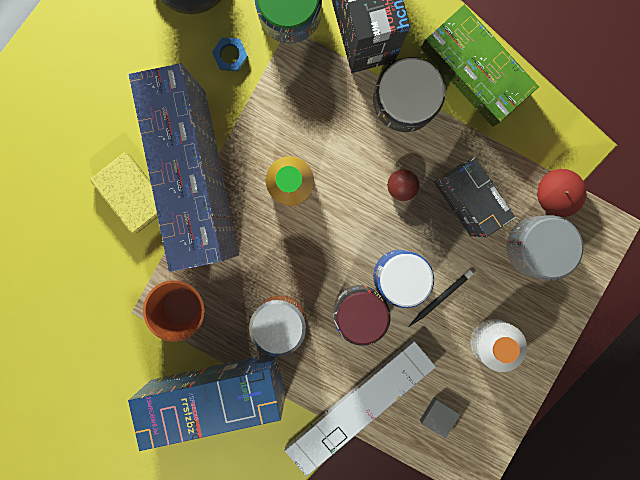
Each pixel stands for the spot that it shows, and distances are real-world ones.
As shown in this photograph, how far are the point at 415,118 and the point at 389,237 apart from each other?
0.19 meters

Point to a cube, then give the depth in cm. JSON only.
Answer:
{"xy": [439, 417], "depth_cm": 164.9}

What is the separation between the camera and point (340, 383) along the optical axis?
168.3 cm

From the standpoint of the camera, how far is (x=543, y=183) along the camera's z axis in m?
1.64

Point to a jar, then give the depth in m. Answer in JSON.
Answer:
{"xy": [408, 94], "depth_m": 1.560}

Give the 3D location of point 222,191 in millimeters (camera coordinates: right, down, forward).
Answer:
(-117, -58, 1611)

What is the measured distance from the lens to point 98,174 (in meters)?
1.65

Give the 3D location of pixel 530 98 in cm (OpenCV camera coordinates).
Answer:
(26.3, -17.7, 168.1)

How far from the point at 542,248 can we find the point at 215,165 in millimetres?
394

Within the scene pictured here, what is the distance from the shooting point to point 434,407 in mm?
1649

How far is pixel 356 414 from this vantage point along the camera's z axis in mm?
1647

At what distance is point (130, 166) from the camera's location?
1.65 meters

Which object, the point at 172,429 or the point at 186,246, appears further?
the point at 172,429

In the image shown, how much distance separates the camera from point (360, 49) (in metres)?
1.46

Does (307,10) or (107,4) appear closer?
(307,10)

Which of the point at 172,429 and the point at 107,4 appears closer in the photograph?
the point at 172,429

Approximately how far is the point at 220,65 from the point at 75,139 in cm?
20.5

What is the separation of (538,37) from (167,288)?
3.691 feet

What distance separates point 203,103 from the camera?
1.59 meters
